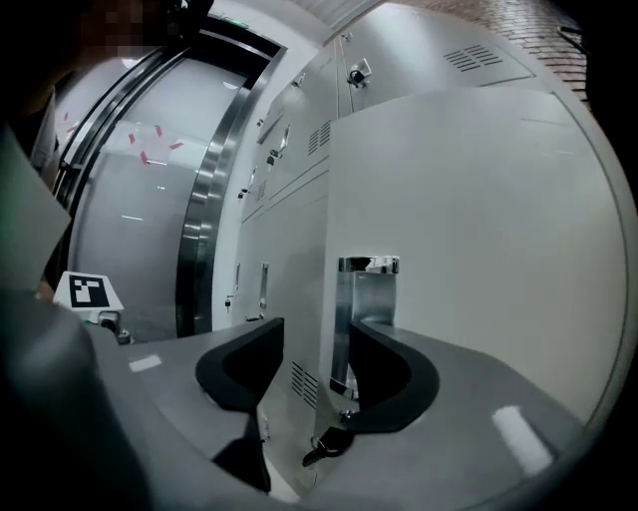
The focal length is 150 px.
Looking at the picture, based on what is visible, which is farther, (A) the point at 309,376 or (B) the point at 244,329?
(A) the point at 309,376

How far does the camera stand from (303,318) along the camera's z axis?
0.763ft

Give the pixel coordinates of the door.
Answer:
(479, 220)

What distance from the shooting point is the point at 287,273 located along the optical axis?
0.954 feet

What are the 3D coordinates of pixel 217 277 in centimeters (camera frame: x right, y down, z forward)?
(-47.1, 12.1, 61.7)

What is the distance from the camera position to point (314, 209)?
0.256 meters

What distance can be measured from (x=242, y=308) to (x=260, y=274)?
0.692 ft

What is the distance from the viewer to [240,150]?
2.401 feet

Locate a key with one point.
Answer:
(324, 450)

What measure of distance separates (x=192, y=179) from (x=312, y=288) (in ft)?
3.441

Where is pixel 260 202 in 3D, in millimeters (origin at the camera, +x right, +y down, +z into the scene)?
(-208, -177, 499)

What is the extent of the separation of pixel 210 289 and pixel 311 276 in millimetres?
640

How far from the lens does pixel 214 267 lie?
616 mm

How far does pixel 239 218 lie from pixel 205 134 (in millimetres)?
785

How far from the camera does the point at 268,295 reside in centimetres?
34.2

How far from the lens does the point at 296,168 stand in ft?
1.100

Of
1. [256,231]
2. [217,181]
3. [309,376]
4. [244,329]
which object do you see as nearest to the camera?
[244,329]

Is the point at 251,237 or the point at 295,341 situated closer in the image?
the point at 295,341

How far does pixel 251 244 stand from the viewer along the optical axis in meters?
0.506
